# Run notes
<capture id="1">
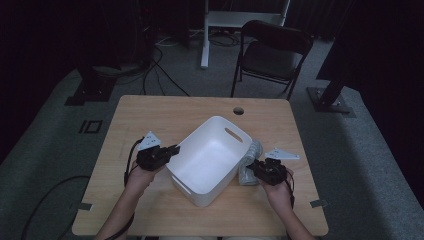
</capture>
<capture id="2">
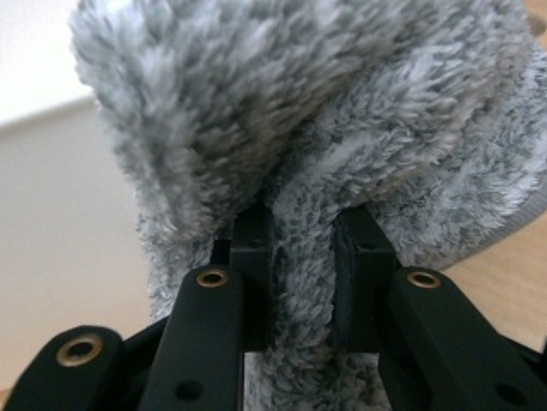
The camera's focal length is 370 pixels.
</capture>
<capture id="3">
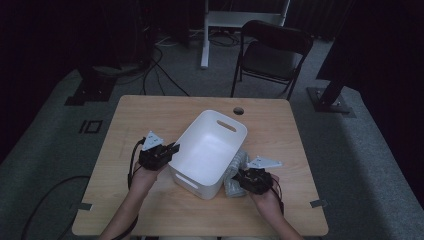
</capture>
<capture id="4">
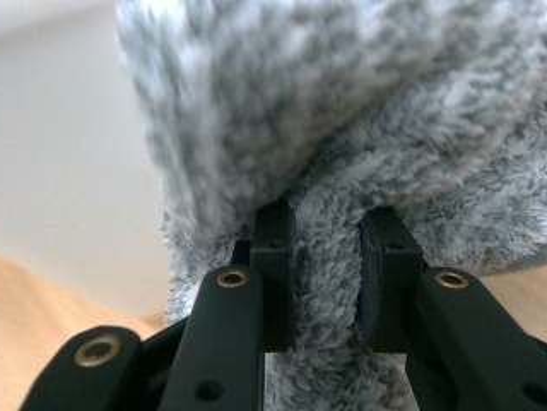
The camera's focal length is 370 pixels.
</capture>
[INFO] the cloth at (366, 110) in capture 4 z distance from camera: 0.08 meters
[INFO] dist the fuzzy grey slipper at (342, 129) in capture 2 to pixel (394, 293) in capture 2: 0.04 meters
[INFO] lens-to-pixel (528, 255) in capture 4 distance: 0.09 meters
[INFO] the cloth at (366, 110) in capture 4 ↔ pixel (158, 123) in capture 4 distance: 0.04 meters
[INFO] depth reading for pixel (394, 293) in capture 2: 0.07 meters
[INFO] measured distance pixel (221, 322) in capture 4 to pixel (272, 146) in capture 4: 0.04 meters
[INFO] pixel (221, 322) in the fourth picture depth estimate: 0.06 meters
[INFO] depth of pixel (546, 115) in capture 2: 0.09 meters
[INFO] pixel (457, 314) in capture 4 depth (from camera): 0.06 meters
